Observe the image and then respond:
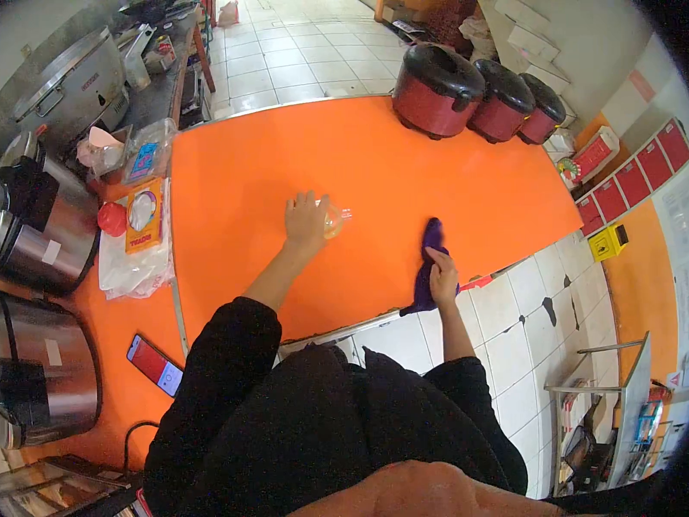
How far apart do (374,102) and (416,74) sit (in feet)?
0.656

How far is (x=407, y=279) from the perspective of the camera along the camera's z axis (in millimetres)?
622

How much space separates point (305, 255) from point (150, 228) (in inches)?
16.16

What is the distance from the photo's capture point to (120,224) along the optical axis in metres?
0.508

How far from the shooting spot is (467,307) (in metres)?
1.579

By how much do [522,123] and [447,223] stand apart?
1.866 feet

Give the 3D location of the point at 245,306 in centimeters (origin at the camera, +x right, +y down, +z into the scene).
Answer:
(-15.6, 7.6, 39.4)

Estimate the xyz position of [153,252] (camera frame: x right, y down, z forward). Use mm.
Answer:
(-462, -14, 521)

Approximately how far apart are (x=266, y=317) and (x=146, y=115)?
2.944 ft

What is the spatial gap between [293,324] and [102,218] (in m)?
0.591

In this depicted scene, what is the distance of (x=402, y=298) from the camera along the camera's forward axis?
0.610 metres

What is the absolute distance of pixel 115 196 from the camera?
511 mm

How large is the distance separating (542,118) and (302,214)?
1.195 m

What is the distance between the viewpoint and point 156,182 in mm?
552

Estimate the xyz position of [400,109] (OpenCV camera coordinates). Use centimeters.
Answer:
(19.0, -47.3, 73.9)

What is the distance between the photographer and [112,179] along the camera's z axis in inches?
19.72

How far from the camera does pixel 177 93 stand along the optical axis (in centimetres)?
76.1

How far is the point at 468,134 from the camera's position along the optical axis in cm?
82.6
